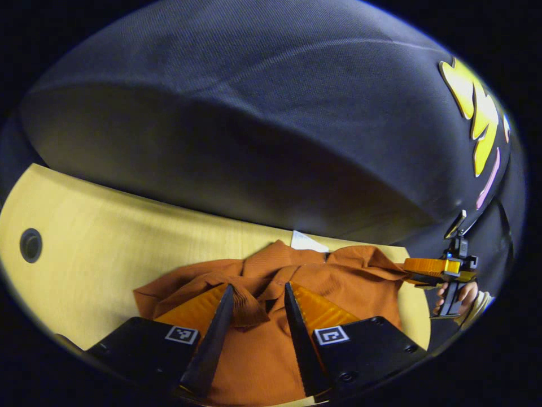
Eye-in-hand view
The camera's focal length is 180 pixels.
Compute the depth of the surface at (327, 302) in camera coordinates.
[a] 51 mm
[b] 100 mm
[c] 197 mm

b

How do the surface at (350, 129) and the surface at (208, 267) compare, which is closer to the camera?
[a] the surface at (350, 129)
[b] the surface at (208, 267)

a

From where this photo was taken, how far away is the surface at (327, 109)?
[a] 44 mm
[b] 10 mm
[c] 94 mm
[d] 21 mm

c

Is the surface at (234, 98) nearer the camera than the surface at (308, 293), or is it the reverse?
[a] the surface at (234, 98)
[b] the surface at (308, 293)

a

